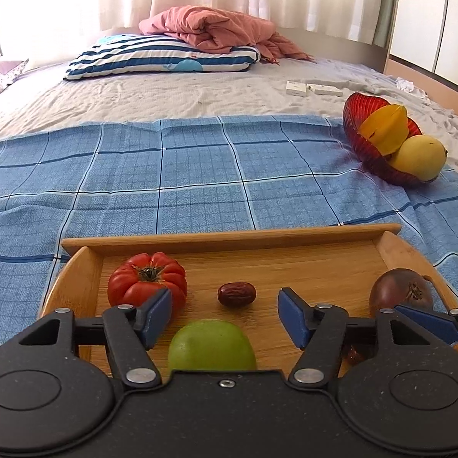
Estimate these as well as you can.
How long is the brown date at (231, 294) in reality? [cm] around 3.1 cm
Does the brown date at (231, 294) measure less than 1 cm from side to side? no
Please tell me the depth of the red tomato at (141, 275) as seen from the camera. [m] around 0.204 m
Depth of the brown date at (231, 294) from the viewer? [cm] around 22.3 cm
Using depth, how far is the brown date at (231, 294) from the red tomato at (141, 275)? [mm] around 71 mm
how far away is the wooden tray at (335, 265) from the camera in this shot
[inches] around 10.8 in
